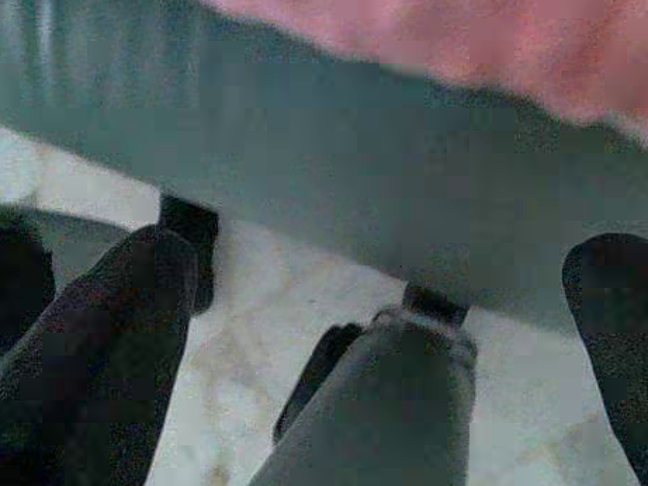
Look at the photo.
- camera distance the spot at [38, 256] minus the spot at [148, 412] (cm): 34.9
